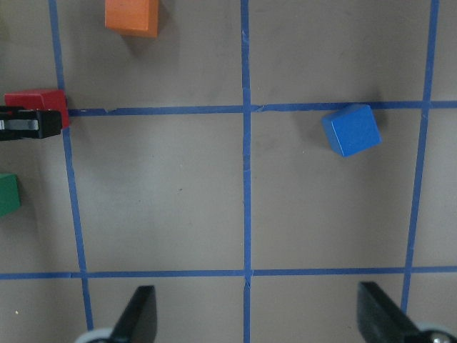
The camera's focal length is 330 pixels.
Someone behind the camera has a finger on the green cube at (10, 203). Should I tell them to slide it right or left to reach the blue block at (350, 128)?
Right
In a mirror-image copy of this photo, is the blue block at (350, 128) to the right or left of the red block at (33, 99)?
Left
Which way must the camera pan, right or left, for the green cube at (10, 203) to arrive at the middle of the frame?
Left
